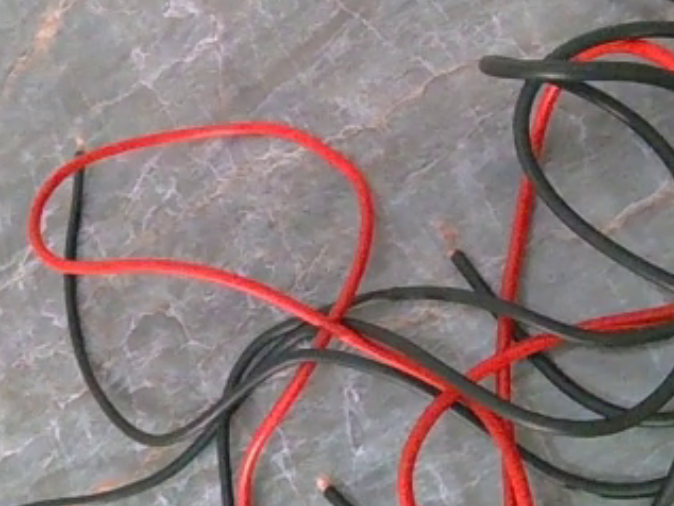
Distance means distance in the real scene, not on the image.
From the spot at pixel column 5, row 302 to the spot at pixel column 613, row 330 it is 0.205 meters.
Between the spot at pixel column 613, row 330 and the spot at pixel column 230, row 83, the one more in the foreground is the spot at pixel column 613, row 330.
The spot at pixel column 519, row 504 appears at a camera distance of 0.173 meters.
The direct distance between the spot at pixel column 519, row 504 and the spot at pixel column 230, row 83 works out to 0.147 meters.
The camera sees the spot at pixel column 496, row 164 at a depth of 0.199 meters.
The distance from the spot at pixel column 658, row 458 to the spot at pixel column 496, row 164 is 0.076 meters.
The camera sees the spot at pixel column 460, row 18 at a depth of 0.213 meters.
